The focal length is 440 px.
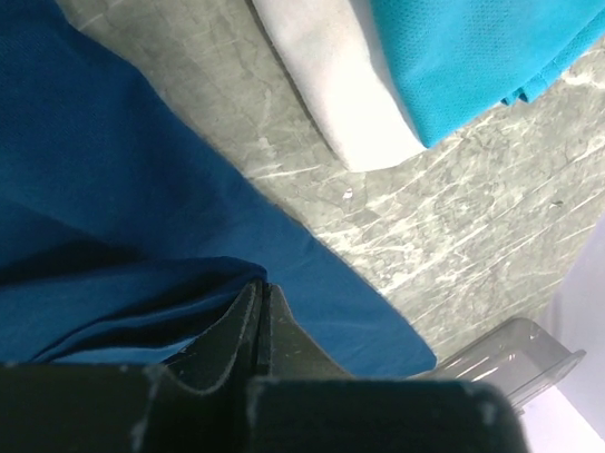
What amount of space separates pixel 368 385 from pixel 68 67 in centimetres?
11.7

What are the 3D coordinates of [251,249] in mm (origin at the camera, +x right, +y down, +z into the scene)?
(-25, 11, 211)

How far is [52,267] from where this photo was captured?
156 mm

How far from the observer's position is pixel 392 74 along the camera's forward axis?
5.87 inches

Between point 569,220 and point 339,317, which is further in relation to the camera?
point 569,220

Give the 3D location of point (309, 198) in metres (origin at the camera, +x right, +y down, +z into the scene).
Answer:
(0.003, -0.014, 0.223)

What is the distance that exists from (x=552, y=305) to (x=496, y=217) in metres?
0.45

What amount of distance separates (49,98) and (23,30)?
0.02 meters

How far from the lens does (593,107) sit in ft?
0.98

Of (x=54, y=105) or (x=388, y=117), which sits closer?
(x=54, y=105)

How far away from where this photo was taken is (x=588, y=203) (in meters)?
0.44

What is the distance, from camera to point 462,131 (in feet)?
0.81

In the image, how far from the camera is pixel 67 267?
0.16m

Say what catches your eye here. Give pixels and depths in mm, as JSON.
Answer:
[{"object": "teal shirt", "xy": [485, 38], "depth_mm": 148}, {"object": "navy cloth", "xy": [61, 171], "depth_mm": 130}]

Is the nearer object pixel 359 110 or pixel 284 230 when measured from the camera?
pixel 359 110

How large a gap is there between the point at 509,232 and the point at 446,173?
0.16m

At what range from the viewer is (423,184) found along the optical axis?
0.27 meters

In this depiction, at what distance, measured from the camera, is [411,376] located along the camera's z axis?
56.9 centimetres
